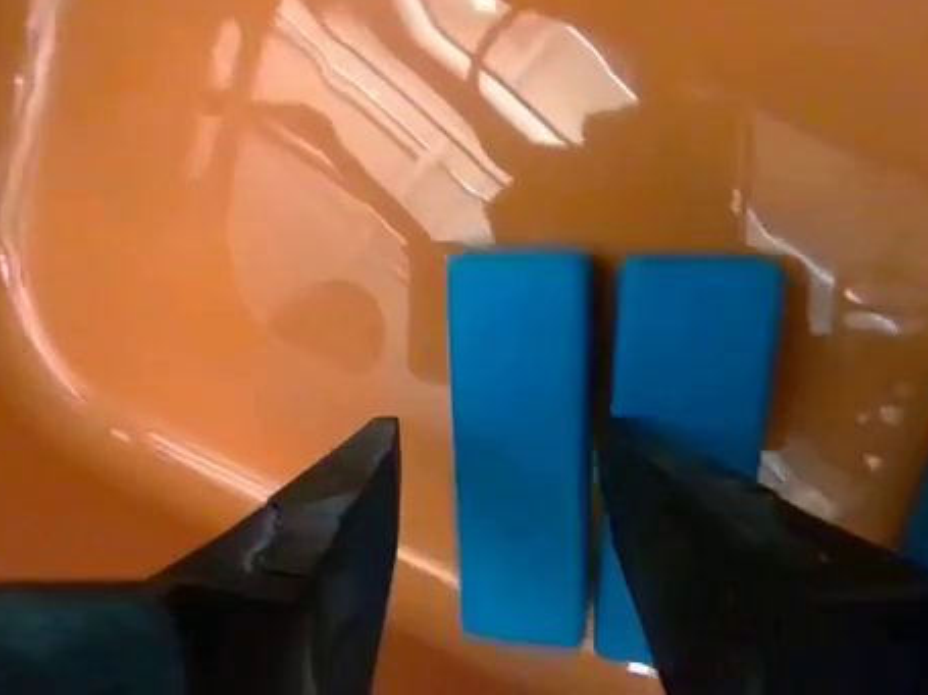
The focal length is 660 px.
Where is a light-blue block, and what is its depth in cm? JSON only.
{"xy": [519, 294], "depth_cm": 11.0}
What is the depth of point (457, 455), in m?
0.120
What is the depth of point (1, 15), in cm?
14.5
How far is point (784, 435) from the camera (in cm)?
11.8
